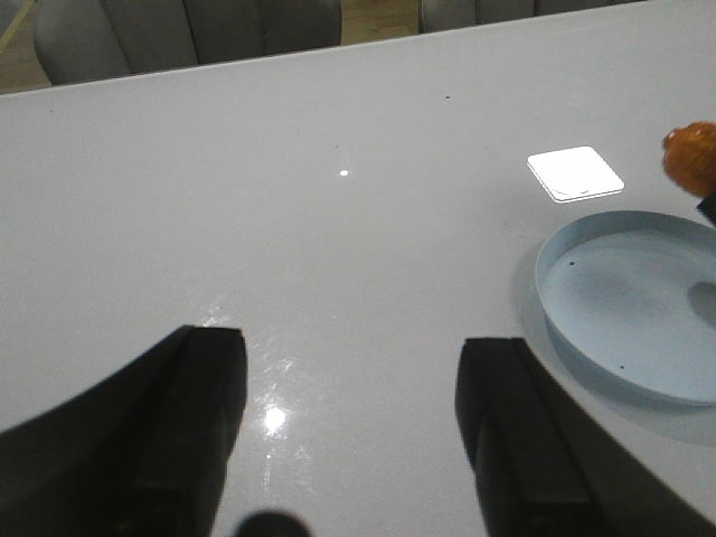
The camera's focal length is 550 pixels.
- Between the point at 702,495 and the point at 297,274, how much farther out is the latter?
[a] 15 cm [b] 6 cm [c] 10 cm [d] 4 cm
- [a] 15 cm
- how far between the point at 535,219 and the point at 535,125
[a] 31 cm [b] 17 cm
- [b] 17 cm
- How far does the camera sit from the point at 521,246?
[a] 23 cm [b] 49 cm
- [b] 49 cm
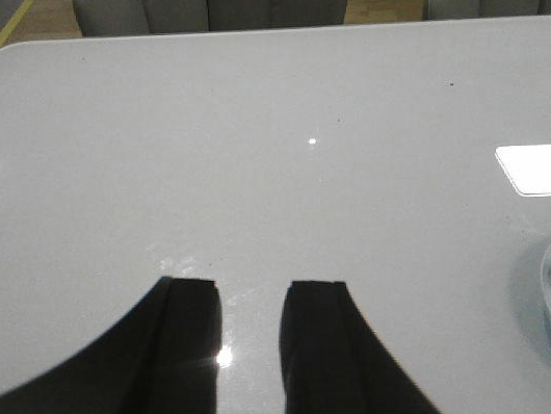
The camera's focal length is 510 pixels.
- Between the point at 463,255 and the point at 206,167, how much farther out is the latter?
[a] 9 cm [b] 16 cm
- [a] 9 cm
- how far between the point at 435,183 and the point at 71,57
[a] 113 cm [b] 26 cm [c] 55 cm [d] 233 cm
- [c] 55 cm
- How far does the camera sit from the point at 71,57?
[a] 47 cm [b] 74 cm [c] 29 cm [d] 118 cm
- [b] 74 cm
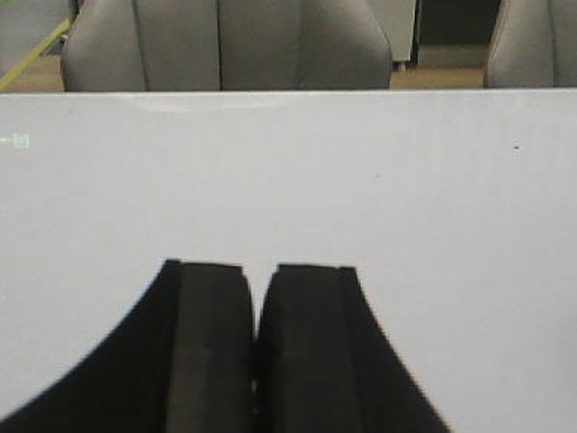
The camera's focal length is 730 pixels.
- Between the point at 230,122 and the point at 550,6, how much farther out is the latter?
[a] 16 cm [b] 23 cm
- [b] 23 cm
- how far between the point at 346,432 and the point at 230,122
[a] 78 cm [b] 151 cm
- [a] 78 cm
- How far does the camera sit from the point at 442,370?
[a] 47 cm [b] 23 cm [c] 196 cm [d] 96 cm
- [a] 47 cm
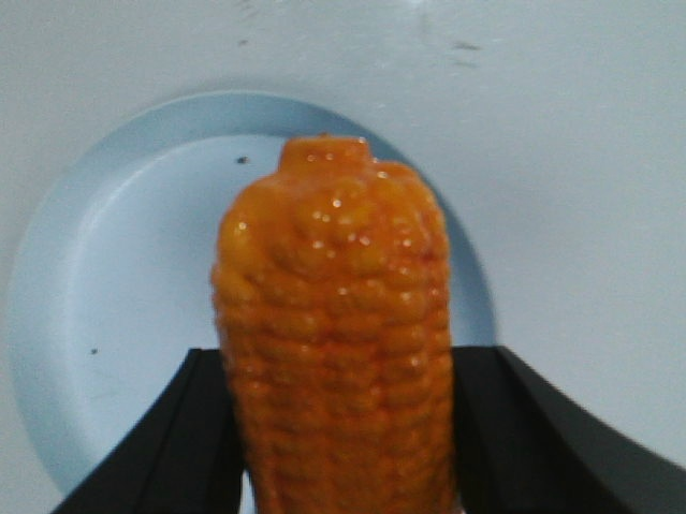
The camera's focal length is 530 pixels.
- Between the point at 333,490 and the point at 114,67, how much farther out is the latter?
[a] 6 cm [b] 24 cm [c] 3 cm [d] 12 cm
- [d] 12 cm
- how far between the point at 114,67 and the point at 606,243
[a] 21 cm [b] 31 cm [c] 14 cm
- [a] 21 cm
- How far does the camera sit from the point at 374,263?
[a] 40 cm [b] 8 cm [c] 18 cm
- [b] 8 cm
